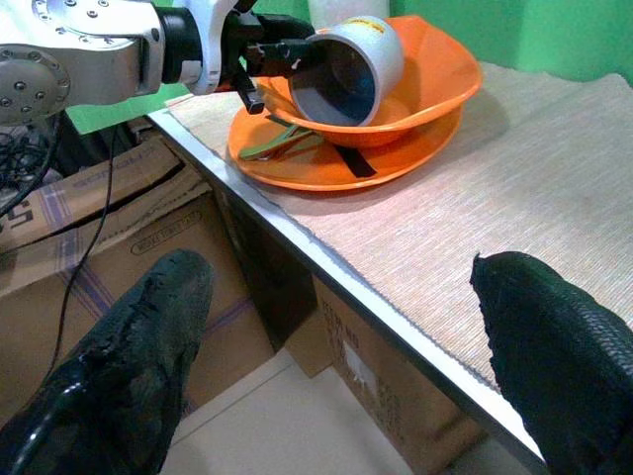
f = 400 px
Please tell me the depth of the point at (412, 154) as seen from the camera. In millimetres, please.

320mm

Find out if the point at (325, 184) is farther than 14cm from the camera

yes

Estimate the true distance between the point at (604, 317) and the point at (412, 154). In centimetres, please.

26.7cm

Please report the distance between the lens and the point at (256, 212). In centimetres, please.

32.5cm

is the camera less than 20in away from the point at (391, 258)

yes

